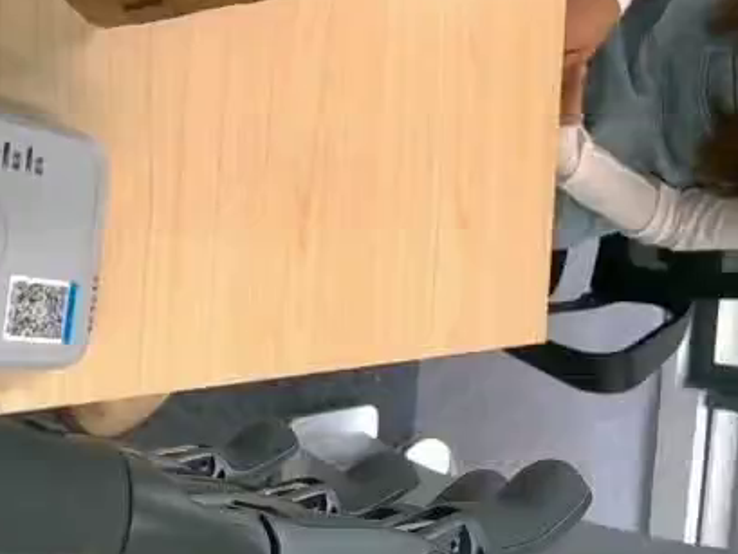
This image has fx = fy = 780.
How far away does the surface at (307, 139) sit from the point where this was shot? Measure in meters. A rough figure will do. ~0.42 meters.
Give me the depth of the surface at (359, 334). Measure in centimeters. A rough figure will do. ~46 centimeters.
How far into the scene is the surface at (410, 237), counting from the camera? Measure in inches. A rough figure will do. ~19 inches.
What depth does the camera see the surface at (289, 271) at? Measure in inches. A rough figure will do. ~16 inches.
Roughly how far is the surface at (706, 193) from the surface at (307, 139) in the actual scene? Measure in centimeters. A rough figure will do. ~67 centimeters.
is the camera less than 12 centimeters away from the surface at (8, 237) Nope.
